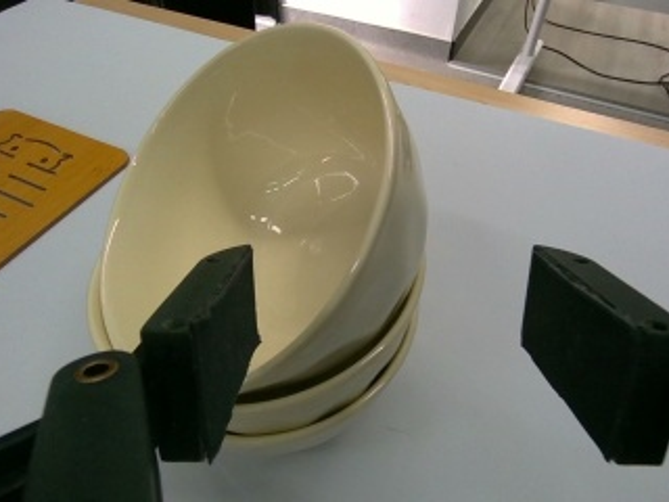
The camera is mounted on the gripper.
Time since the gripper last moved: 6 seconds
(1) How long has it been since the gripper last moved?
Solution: 6 seconds
(2) Let me know the depth of point (30, 38).
Solution: 18.7 in
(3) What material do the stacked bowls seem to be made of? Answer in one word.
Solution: Ceramic
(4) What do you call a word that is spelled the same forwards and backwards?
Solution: A palindrome
(5) The top bowl located at (293, 176) — depth?
Solution: 7.6 in
(6) Is point (657, 239) at a shallower depth than point (463, 24)?
Solution: Yes
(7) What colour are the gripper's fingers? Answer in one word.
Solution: Black
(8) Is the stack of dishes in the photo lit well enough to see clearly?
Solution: Yes, the stack is brightly lit and easy to see.
(9) What depth does the camera see point (446, 59) at?
Solution: 69.6 in
